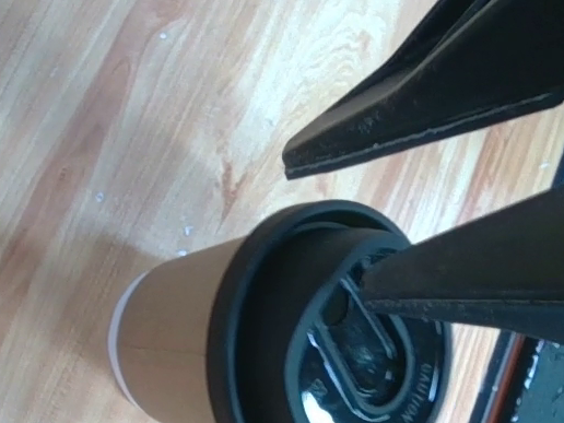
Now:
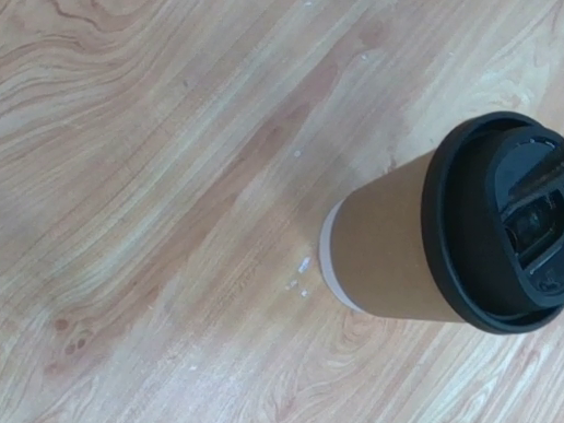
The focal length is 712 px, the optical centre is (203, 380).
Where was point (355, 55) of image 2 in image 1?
[151, 36]
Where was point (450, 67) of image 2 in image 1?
[279, 16]
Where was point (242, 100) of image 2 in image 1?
[5, 147]
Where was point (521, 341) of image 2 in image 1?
hidden
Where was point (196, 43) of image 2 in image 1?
out of view
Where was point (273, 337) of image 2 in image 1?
out of view
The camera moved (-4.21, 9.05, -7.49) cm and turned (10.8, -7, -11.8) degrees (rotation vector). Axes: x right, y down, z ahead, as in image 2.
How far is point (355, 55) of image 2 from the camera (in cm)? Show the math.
In image 1: (151, 36)
Lens distortion: small
With the camera's turn undone = (151, 36) rotated by (-10.8, 7, 11.8) degrees = (292, 193)
Parallax in y = 193 - 55 = 138 px
Pixels from centre = 193 - 380 = -187 px
Depth = (focal length * move down - pixels from centre * move ahead) / parallax = (712 * 9.05 - (-187) * (-7.49)) / 138 = (6443.6 - 1400.63) / 138 = 5042.97 / 138 = 36.5 cm
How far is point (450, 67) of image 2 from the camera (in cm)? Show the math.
In image 1: (279, 16)
Lens distortion: small
With the camera's turn undone = (279, 16) rotated by (-10.8, 7, 11.8) degrees = (416, 195)
Parallax in y = 195 - 67 = 128 px
Pixels from centre = 195 - 380 = -185 px
Depth = (focal length * move down - pixels from centre * move ahead) / parallax = (712 * 9.05 - (-185) * (-7.49)) / 128 = (6443.6 - 1385.65) / 128 = 5057.95 / 128 = 39.5 cm
